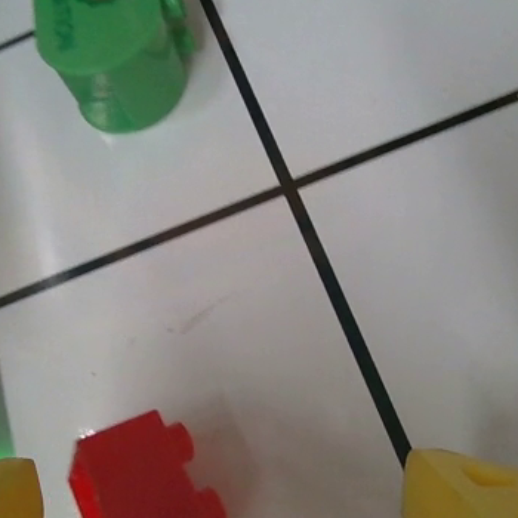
**For pointing straight at the green lego, is the needed shift up or down in the camera frame?**
up

**How much more must the gripper move forward for its fingers to be level with the green lego in metres?**
0.109

**Is the green lego on the gripper's right or left side?**
left

